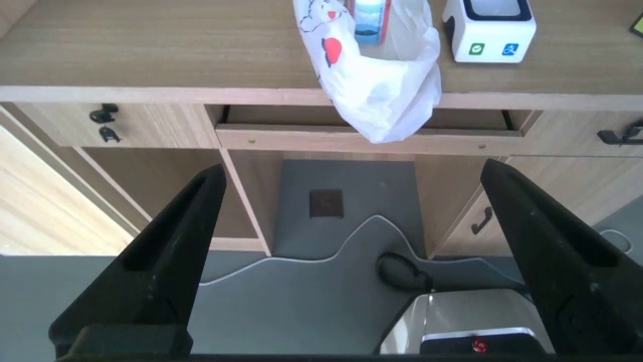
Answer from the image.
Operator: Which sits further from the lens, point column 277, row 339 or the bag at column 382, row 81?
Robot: point column 277, row 339
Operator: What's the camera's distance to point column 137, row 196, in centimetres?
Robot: 77.7 centimetres
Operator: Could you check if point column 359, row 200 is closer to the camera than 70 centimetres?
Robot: no
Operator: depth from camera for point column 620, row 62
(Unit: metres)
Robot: 0.481 metres
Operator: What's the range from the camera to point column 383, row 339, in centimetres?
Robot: 89.1 centimetres
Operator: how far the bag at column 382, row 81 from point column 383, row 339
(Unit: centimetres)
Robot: 76.7 centimetres
